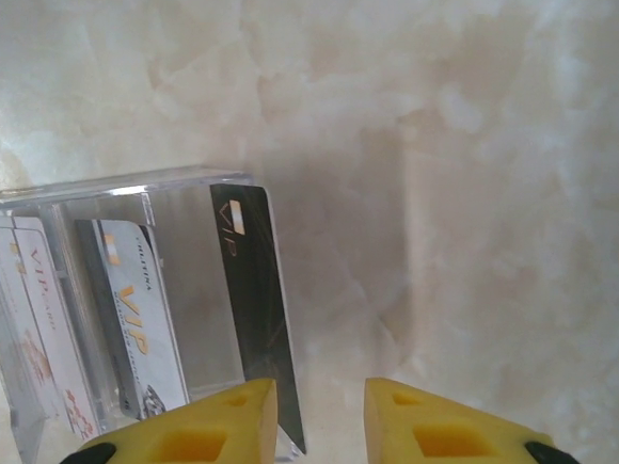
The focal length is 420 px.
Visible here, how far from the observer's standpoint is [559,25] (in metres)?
0.192

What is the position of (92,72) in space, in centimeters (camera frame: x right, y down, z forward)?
(-8.8, -6.5, 17.2)

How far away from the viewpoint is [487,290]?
8.42 inches

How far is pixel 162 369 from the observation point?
146 mm

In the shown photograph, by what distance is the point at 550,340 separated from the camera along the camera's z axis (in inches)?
8.86

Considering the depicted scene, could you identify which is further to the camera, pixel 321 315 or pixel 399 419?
pixel 321 315

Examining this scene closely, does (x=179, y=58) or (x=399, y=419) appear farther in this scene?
(x=179, y=58)

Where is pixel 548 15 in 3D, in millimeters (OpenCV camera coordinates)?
(110, -100, 190)

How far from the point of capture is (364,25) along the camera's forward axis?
18.1 centimetres

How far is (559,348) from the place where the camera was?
227 mm

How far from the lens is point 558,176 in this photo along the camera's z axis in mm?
207

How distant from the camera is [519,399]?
0.756 ft

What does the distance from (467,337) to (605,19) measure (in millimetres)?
167

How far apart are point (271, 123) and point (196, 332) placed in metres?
0.102

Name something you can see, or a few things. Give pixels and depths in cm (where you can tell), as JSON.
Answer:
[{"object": "whitish VIP card", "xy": [132, 321], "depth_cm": 15.1}, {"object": "black credit card", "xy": [254, 300]}]

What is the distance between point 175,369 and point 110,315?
4.2cm

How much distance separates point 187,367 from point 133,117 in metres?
0.116

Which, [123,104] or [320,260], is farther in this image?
[320,260]
